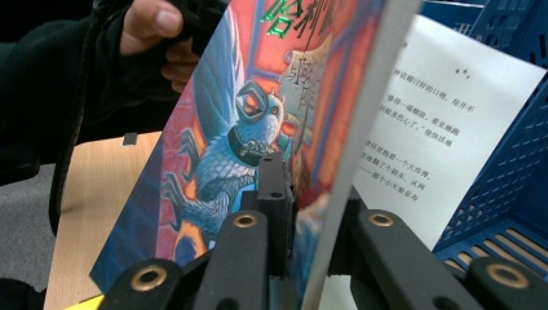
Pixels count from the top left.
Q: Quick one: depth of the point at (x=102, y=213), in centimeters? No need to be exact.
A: That's 34 centimeters.
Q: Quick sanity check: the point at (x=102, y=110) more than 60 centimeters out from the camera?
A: nope
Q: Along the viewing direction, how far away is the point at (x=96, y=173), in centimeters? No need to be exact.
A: 40 centimeters from the camera.
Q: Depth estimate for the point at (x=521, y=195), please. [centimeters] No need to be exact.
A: About 34 centimeters from the camera.
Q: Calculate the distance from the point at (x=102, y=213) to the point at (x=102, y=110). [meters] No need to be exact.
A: 0.13 meters
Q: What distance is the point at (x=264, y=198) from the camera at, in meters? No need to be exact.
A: It's roughly 0.08 meters from the lens.
